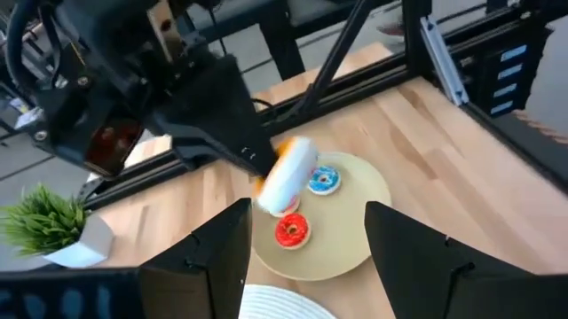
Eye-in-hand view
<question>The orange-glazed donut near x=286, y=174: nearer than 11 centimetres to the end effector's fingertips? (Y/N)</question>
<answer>Y</answer>
